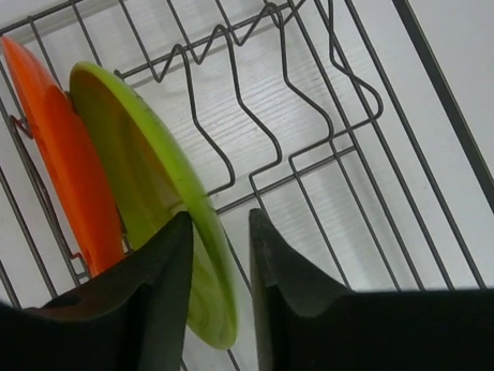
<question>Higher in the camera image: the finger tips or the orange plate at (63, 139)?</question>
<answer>In the camera image, the orange plate at (63, 139) appears higher than the finger tips.</answer>
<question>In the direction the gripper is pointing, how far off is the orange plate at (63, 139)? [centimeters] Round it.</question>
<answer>It's 3 centimeters.</answer>
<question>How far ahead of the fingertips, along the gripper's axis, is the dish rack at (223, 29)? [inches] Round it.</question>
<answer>About 8 inches along the axis.</answer>
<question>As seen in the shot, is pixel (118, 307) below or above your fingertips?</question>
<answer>In the shot, pixel (118, 307) is below the fingertips.</answer>
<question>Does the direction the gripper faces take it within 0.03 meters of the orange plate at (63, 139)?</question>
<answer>no</answer>
